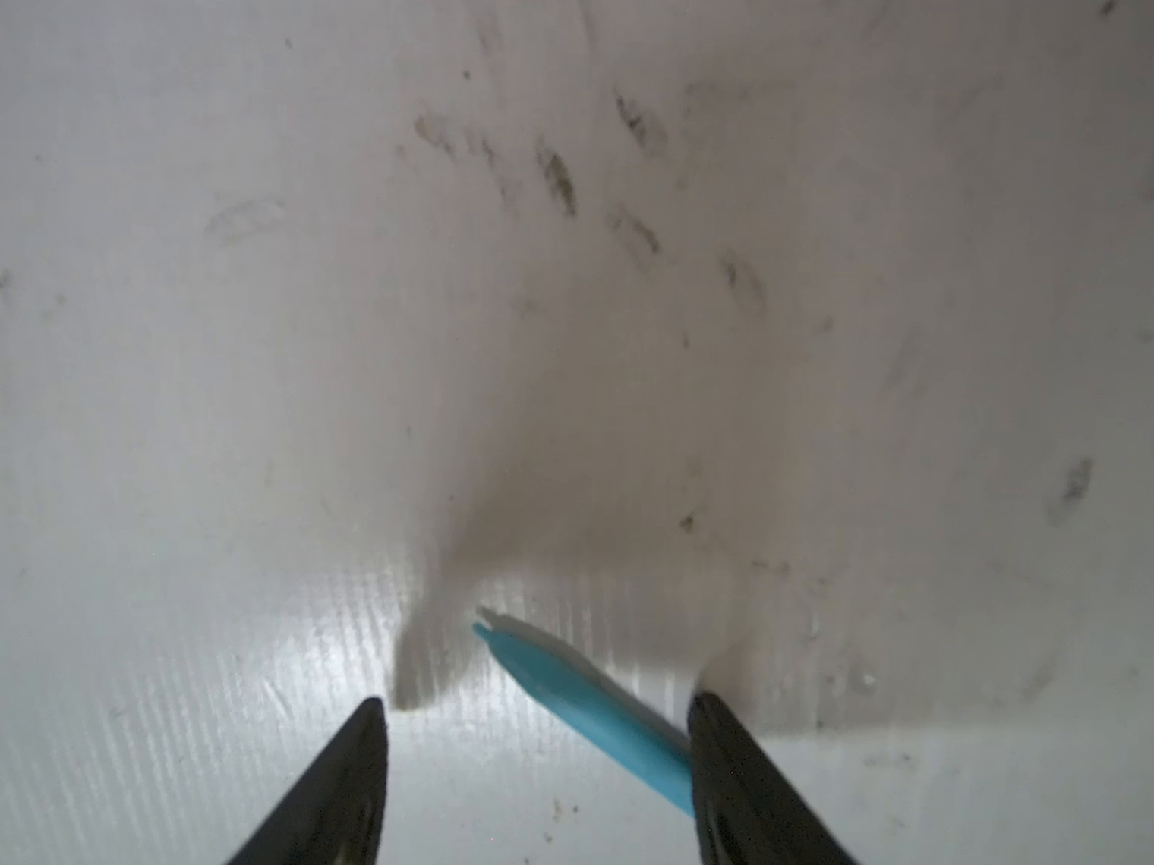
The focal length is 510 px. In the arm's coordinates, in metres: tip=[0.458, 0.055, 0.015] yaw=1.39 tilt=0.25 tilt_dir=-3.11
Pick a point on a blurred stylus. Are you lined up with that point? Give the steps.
Blurred stylus: pixel (580, 718)
Spot straight below the gripper: (526, 727)
Error right in the image ≈ 0.009 m
Error up in the image ≈ 0.004 m
Image right, in the arm's axes = (cos(yaw), sin(yaw)) = (cos(1.39), sin(1.39)) = (0.180, 0.984)
Image up, in the arm's axes = (-sin(yaw), cos(yaw)) = (-0.984, 0.180)
Move = error right · image right + error up · image up = 0.009 · (0.180, 0.984) + 0.004 · (-0.984, 0.180) = (-0.002, 0.010) m
Goal = tip + move = (0.458, 0.055) + (-0.002, 0.010) = (0.456, 0.065) m
Distance to move = √((-0.002)² + 0.010²) = 0.010 m
Lined up (within 0.02 m)? 0.010 < 0.02, so yes
